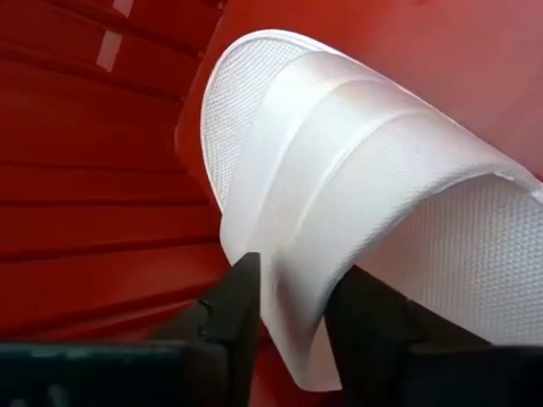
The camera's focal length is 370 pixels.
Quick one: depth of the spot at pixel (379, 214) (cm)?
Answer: Approximately 8.3 centimetres.
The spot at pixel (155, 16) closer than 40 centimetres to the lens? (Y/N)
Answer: Y
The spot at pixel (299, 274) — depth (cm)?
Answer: I'd say 10.0 centimetres.
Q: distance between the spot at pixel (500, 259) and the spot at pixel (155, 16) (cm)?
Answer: Straight line: 20.3 centimetres.
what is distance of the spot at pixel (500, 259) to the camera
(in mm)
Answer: The camera is 105 millimetres from the spot at pixel (500, 259).
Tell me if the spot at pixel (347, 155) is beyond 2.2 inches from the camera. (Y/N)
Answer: Y
